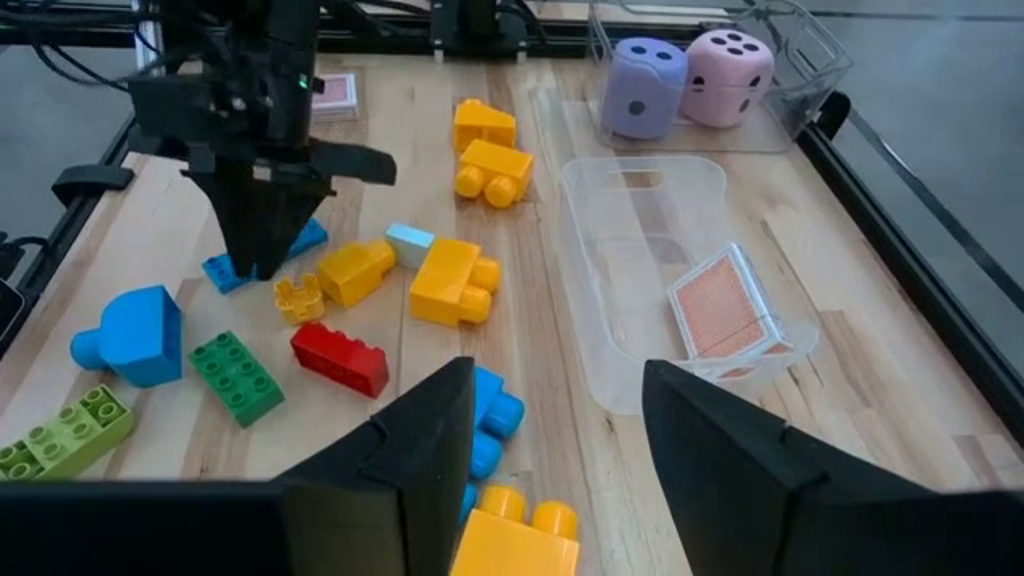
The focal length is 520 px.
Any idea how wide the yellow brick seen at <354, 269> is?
4.1 cm

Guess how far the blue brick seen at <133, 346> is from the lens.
34.1 cm

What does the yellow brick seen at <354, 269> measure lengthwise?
6.1 cm

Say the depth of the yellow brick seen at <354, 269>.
39.9 cm

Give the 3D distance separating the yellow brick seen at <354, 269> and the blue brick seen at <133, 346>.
15.1 cm

